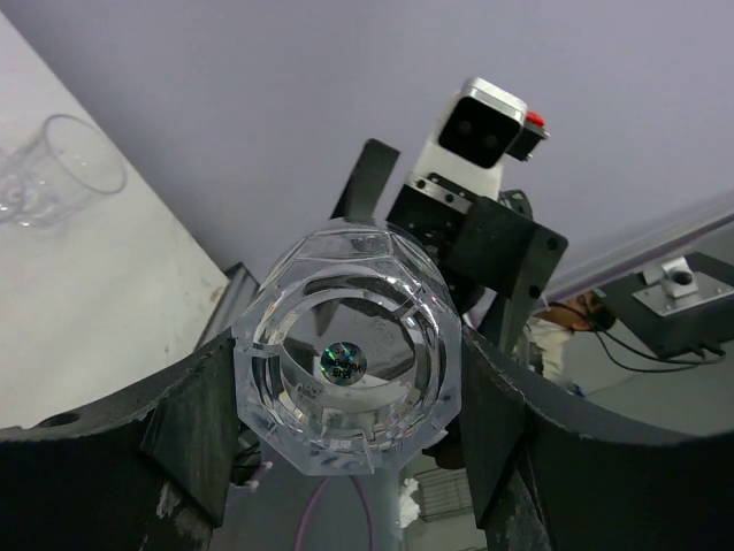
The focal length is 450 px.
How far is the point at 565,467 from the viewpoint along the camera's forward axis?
0.066 m

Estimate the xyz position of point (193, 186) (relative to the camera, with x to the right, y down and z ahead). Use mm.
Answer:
(-266, -136, 692)

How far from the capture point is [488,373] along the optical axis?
0.102 m

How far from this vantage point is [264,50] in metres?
0.598

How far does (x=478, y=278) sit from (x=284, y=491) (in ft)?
1.512

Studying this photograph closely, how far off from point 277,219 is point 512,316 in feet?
1.770

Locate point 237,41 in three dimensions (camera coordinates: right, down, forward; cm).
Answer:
(-17.1, -30.8, 59.3)

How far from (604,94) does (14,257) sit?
72.1 centimetres

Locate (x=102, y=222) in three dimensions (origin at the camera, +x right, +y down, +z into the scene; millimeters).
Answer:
(-308, -62, 525)

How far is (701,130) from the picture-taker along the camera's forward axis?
635 mm

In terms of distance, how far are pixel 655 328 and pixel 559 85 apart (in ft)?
1.318

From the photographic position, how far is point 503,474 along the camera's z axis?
9.0 centimetres

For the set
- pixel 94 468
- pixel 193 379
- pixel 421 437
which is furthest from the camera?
pixel 421 437

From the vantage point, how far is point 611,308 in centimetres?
80.6

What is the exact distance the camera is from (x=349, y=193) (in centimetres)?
25.4

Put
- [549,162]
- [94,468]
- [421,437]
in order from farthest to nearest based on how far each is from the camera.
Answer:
[549,162]
[421,437]
[94,468]

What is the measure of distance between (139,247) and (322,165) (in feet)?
0.917

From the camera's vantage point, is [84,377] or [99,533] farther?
[84,377]

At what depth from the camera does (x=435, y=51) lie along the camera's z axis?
1.951 ft

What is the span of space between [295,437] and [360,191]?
0.156m

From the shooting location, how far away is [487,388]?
10.3 cm

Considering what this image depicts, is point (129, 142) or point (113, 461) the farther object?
point (129, 142)

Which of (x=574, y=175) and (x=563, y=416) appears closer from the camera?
(x=563, y=416)
